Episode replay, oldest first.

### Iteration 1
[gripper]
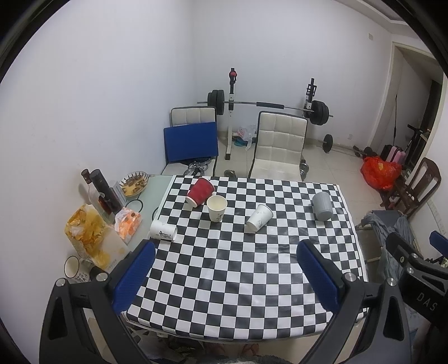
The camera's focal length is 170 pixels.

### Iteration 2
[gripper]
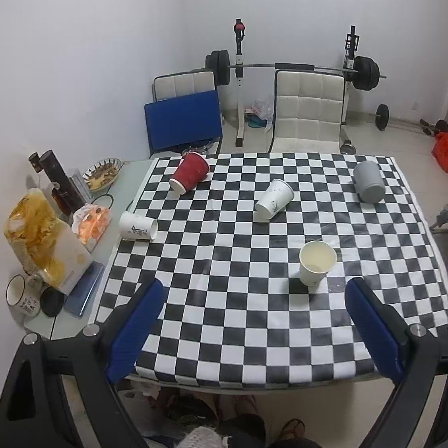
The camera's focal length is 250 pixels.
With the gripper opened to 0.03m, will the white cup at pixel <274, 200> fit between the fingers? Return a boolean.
false

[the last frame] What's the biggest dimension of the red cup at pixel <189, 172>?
about 0.135m

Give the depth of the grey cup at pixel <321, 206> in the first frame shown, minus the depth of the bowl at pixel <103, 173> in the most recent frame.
-0.158m

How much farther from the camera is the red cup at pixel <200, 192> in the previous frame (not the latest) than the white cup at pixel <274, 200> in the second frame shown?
0.095m

